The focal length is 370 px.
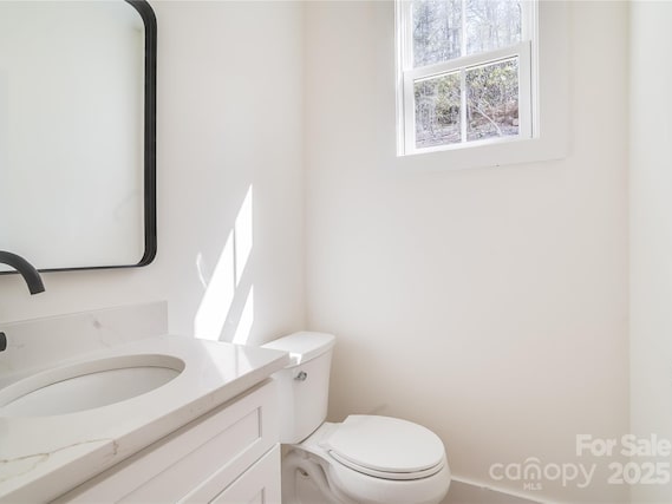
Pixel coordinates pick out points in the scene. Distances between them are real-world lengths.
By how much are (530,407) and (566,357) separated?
240 mm

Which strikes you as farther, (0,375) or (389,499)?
(389,499)

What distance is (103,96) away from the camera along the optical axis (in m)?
0.97

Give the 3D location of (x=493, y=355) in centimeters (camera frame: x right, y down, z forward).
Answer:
(63, 42, 151)

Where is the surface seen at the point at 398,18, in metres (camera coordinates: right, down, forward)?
(0.28, -1.06, 1.69)

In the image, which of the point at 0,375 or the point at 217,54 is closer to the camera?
the point at 0,375

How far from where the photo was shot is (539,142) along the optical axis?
1.41 meters

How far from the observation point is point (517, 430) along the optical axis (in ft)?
4.84

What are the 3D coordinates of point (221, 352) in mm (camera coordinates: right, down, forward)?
(-284, 248, 898)

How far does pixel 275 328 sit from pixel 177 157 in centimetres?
84

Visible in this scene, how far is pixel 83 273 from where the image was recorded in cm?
92

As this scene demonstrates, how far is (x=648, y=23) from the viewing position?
1.13 metres

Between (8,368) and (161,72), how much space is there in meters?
0.90

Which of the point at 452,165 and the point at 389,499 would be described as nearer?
the point at 389,499

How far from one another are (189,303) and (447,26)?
5.22 feet

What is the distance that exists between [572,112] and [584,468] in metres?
1.31

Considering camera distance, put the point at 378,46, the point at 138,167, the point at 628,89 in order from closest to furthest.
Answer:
the point at 138,167
the point at 628,89
the point at 378,46

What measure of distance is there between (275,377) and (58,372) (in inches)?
27.9

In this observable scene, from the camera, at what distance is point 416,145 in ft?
5.62

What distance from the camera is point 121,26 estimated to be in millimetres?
1003

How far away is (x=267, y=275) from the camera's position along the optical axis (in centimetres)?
160

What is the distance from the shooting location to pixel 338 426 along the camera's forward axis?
4.85ft

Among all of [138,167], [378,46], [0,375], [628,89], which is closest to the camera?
[0,375]
